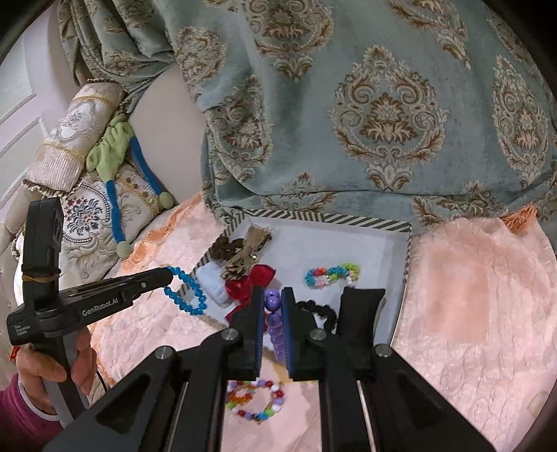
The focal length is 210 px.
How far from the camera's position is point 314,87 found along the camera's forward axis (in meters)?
0.316

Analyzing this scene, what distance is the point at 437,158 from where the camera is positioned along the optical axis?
9.78 inches

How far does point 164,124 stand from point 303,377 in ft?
2.576

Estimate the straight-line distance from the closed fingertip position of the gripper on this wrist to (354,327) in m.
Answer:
0.128

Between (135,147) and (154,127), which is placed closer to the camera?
(154,127)

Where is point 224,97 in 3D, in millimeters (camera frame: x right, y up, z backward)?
(-97, 300, -376)

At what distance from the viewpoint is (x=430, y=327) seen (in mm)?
180

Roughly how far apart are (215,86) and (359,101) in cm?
31.1

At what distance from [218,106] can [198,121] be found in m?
0.163

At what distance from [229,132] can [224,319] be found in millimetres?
384

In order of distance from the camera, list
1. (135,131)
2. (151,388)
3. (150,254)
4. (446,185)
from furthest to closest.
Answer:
(135,131) > (150,254) > (446,185) > (151,388)

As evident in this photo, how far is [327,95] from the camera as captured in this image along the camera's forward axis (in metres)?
0.312

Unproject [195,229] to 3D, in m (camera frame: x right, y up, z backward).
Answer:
(-0.195, 0.022, -0.539)

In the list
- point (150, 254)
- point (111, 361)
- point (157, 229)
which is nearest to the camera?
point (111, 361)

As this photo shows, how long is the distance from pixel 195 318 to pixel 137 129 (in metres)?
0.821

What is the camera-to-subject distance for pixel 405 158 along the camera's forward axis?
28.5 cm

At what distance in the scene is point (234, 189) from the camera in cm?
51.8

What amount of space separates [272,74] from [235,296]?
1.271 ft

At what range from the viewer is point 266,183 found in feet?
1.522

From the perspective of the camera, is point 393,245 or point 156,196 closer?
point 393,245

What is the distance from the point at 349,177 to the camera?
0.348 m

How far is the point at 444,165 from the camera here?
246mm

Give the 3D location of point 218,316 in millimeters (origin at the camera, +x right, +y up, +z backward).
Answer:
(-79, -124, -312)

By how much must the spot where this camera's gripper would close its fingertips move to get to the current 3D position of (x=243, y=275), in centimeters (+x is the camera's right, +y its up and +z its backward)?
(-4.0, -2.2, -19.2)

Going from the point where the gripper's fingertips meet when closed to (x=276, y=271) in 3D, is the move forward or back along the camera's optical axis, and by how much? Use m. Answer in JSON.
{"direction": "forward", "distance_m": 0.176}

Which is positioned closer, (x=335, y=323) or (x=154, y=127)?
(x=335, y=323)

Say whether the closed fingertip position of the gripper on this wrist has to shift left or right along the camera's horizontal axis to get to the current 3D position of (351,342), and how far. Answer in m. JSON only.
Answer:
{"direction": "right", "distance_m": 0.084}
